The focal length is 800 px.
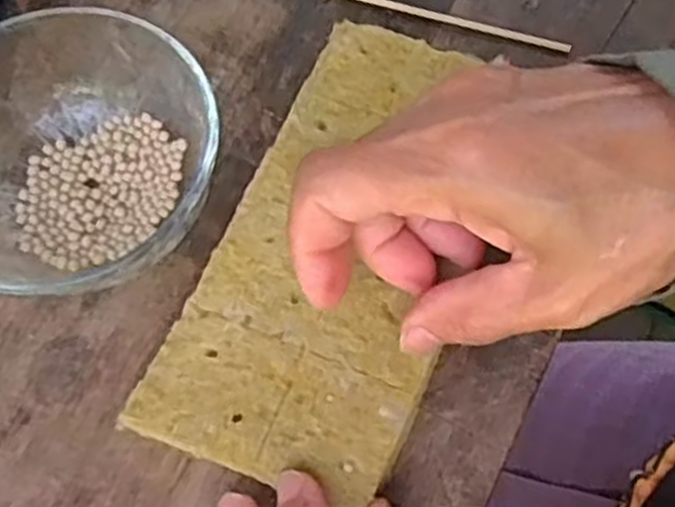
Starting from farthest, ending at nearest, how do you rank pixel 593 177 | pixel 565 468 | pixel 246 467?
pixel 565 468 > pixel 246 467 > pixel 593 177

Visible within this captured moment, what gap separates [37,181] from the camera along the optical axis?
0.275m

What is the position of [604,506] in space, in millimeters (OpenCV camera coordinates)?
(156, 146, 457)

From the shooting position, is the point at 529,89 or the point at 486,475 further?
the point at 486,475

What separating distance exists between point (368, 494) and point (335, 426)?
21 mm

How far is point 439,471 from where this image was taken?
9.65 inches

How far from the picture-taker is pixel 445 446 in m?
0.247

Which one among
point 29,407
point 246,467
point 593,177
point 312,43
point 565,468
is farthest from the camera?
point 565,468

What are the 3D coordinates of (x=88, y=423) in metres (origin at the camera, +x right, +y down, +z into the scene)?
(-0.075, 0.051, 0.259)

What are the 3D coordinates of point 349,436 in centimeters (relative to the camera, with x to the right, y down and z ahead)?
(0.4, 5.2, 23.2)

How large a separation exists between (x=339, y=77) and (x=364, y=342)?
0.298 ft

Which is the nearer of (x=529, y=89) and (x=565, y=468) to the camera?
(x=529, y=89)

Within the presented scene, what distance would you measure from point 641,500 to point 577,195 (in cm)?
22.4

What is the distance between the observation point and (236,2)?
30.6cm

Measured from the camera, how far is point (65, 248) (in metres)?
0.264

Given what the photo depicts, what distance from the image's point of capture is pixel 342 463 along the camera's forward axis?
0.230 meters

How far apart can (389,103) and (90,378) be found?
129 millimetres

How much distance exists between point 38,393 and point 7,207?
2.36 inches

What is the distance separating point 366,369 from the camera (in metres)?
0.237

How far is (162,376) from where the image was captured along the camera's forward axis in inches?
9.46

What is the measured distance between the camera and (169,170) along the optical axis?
270 mm

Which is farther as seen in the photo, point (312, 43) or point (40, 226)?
point (312, 43)

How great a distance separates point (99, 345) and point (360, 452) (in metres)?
0.094
